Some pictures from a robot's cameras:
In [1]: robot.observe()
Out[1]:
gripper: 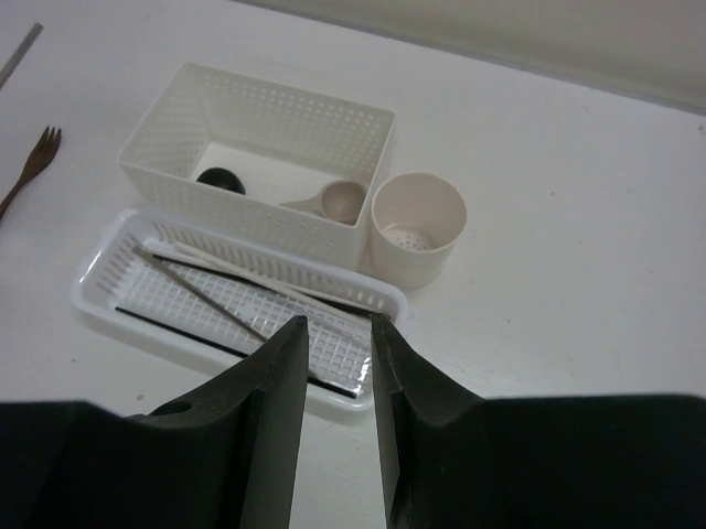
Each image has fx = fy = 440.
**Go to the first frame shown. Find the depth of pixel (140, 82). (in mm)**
510

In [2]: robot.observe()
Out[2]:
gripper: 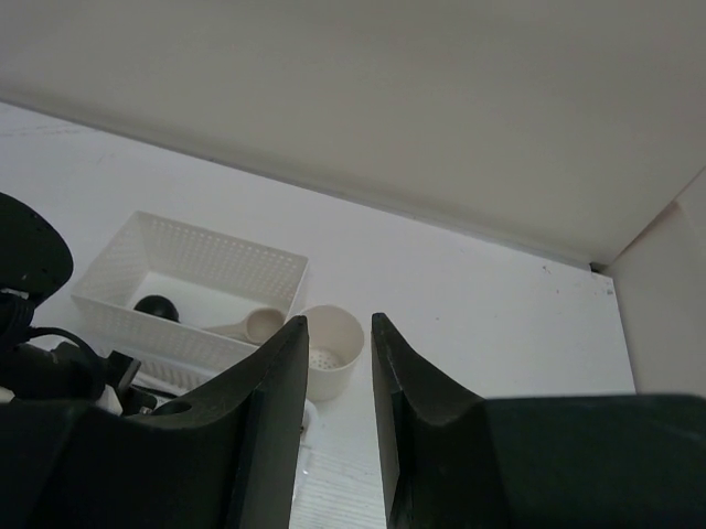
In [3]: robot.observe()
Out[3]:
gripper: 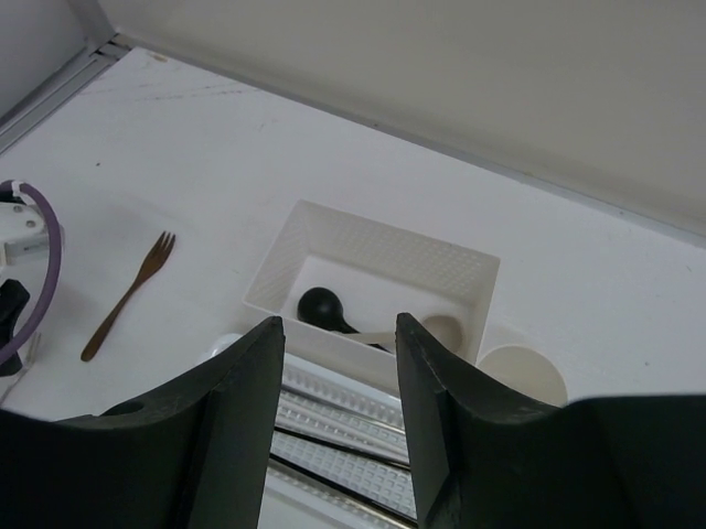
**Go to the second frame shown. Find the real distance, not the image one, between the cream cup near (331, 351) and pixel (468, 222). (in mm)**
328

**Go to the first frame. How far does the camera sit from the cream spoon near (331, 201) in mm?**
414

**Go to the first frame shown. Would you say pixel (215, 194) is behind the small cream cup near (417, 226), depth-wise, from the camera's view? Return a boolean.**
False

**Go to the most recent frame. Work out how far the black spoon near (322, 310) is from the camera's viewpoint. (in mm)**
439

